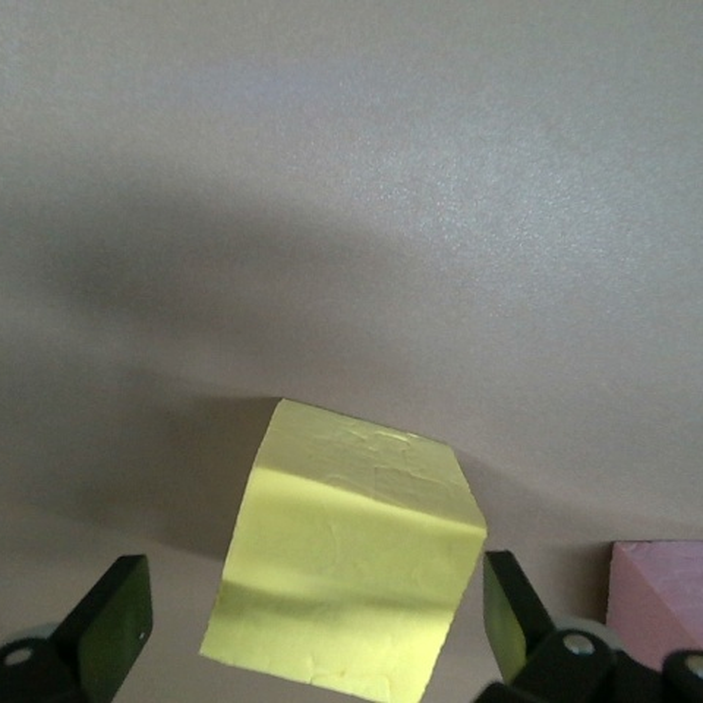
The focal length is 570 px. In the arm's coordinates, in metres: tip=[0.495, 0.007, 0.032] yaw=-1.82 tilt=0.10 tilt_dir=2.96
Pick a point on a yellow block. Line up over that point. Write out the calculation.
Yellow block: pixel (352, 563)
Going straight down, the gripper lands at: (317, 560)
Error right in the picture ≈ 0.010 m
Error up in the picture ≈ 0.014 m
Picture right, in the arm's axes = (cos(yaw), sin(yaw)) = (cos(-1.82), sin(-1.82)) = (-0.247, -0.969)
Picture up, in the arm's axes = (-sin(yaw), cos(yaw)) = (0.969, -0.247)
Move = error right × picture right + error up × picture up = 0.010 × (-0.247, -0.969) + 0.014 × (0.969, -0.247) = (0.011, -0.013) m
Goal = tip + move = (0.495, 0.007) + (0.011, -0.013) = (0.506, -0.006) m
Distance to move = √(0.011² + (-0.013)²) = 0.017 m
Lined up before the move (within 0.02 m)? 0.017 < 0.02, so yes
